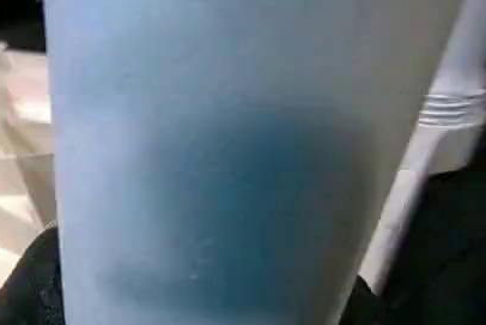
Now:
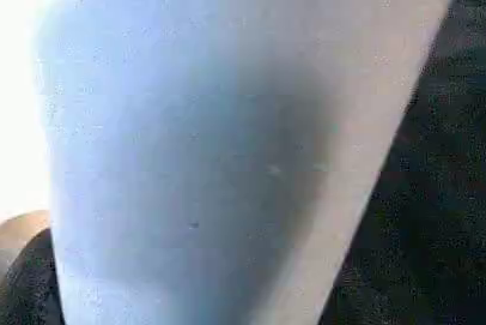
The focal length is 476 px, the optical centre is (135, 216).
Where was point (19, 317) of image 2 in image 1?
on the gripper
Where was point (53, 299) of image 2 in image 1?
on the gripper
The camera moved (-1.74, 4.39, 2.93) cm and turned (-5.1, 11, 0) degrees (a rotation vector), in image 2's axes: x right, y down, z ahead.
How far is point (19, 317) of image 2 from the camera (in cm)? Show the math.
Match in image 1: it moves with the camera, so can't triangulate
Depth by eye ≈ 7.2 cm
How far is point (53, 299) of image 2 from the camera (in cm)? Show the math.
Match in image 1: it moves with the camera, so can't triangulate
Depth by eye ≈ 7.7 cm
